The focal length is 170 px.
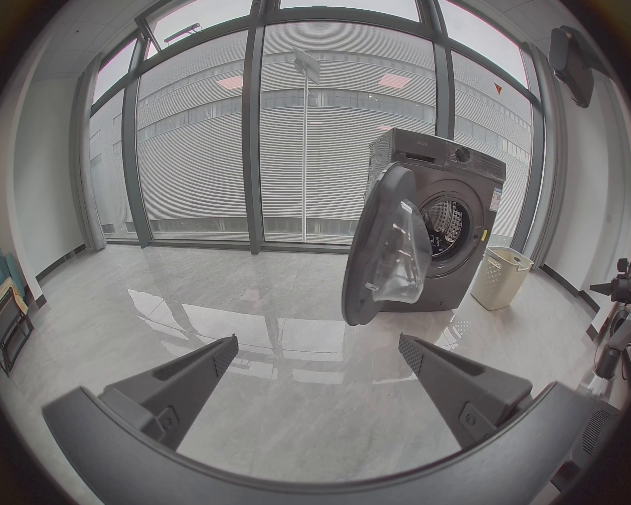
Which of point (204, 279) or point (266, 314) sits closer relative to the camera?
point (266, 314)

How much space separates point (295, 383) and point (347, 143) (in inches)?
57.54

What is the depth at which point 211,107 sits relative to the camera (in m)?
1.003

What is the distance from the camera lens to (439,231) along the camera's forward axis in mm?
842

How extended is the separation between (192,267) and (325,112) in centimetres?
157.0

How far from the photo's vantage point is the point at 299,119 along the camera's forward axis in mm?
1083

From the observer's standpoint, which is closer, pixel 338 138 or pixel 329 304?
pixel 329 304

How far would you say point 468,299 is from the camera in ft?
2.970

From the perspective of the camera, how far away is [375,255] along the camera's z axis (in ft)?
1.034

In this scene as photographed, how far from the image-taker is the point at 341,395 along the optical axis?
0.489 meters

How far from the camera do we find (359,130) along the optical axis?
1.100 metres

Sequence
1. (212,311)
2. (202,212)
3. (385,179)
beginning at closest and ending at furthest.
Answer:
(385,179) → (212,311) → (202,212)

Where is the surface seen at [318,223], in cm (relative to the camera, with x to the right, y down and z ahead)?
(3.0, -24.2, 144.9)

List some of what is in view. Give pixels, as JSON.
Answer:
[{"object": "machine", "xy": [454, 229]}]

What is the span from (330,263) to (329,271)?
0.115 metres

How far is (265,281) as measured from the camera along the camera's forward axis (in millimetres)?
1085

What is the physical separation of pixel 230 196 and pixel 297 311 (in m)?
1.113

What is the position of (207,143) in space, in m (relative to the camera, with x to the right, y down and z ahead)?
(-0.902, -0.911, 1.143)
